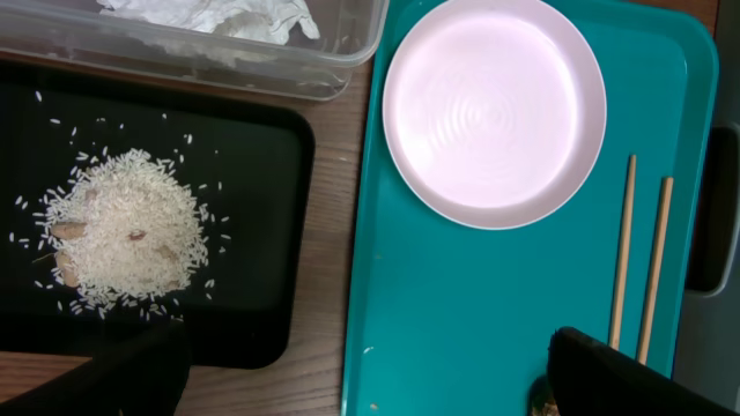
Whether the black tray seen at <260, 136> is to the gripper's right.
nope
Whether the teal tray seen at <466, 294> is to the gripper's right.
yep
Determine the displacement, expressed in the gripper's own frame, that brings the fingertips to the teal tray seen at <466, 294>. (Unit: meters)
Right: 0.082 meters, down: 0.136 meters, forward: 0.188 meters.
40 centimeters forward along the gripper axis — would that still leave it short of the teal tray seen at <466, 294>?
nope
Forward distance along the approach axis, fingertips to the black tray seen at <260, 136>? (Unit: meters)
Approx. 0.213 meters.
